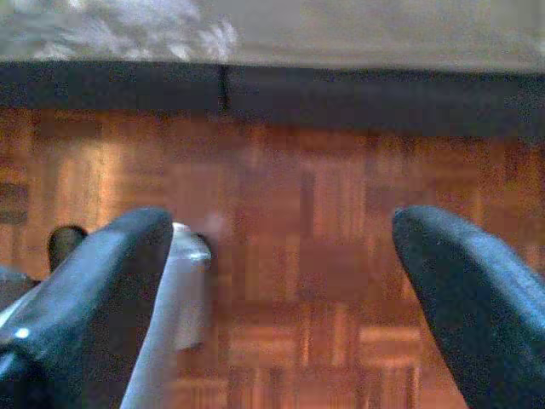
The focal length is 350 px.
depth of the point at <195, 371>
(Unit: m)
Its depth is about 0.681 m.
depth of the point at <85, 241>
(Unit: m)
Its depth is about 0.071 m.
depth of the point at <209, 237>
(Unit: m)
Its depth is about 0.679 m.
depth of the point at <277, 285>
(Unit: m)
Its depth is about 0.696 m.
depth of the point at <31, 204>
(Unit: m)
Its depth is about 0.648 m.
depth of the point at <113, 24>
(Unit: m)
Its depth is about 0.391 m.
